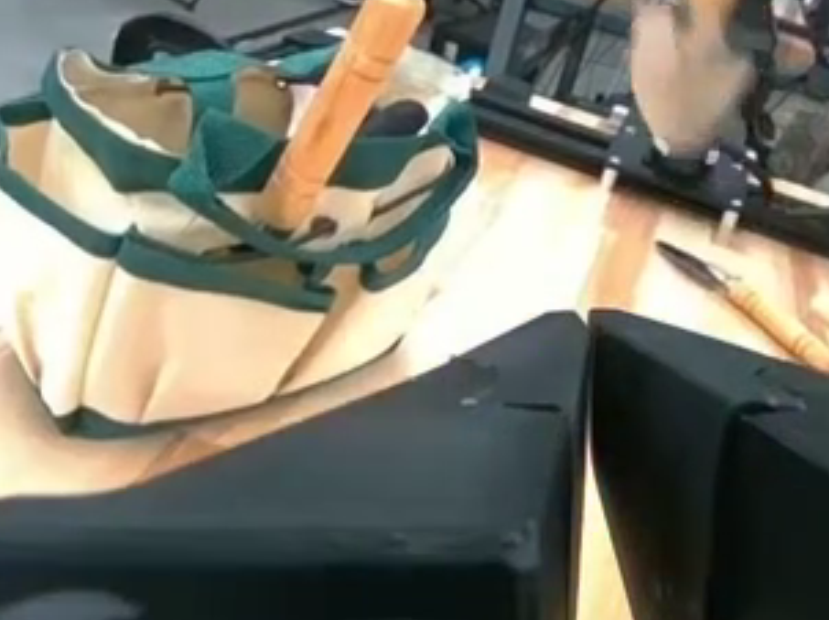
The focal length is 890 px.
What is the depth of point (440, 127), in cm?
36.0
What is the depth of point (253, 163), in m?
0.298
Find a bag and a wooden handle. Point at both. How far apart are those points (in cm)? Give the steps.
Bag: pixel (185, 314), depth: about 31.3 cm
Wooden handle: pixel (393, 12), depth: about 26.1 cm
Difference across the image: about 12.5 cm
Depth difference = 31.3 - 26.1 = 5.2 cm
Straight-line distance = sqrt(difference across the image^2 + depth difference^2) = sqrt(12.5^2 + 5.2^2) = 13.5 cm
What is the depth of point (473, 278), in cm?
55.3
